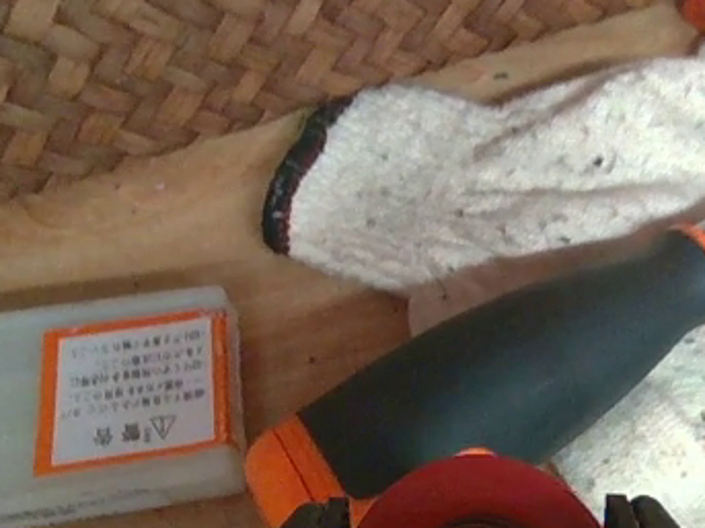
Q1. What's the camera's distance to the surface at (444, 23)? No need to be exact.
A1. 9 inches

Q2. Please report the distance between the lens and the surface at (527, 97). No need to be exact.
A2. 9 inches

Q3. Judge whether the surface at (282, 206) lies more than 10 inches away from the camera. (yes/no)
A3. no

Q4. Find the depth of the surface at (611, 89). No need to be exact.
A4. 8 inches

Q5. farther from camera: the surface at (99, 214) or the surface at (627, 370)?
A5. the surface at (99, 214)

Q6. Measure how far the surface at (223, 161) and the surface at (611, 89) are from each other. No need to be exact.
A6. 4 inches

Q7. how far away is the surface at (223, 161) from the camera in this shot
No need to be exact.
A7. 10 inches

